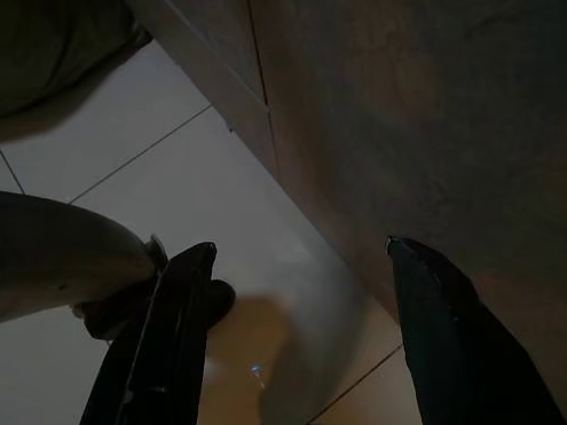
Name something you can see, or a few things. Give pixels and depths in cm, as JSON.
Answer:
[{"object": "tiled floor", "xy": [127, 148], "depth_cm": 86.1}]

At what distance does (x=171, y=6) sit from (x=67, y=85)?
414 millimetres

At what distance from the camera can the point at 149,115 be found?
0.88 meters

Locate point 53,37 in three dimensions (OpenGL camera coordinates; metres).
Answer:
(-0.413, 0.314, -0.805)

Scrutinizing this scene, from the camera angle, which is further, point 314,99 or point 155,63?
point 155,63

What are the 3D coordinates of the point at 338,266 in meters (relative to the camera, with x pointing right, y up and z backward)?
(0.086, -0.083, -0.751)

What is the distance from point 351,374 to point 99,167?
56.4 centimetres

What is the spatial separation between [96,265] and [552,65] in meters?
0.34

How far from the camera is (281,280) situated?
0.75m

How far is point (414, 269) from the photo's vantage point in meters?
0.10

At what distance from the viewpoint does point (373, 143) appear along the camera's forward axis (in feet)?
1.13

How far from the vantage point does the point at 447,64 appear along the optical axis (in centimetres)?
22.0

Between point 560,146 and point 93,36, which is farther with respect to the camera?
point 93,36

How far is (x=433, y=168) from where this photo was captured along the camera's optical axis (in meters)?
0.29

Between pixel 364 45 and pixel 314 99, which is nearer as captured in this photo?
pixel 364 45

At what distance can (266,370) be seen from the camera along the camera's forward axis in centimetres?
71.1

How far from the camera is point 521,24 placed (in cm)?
17.1

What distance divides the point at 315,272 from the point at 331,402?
0.625ft
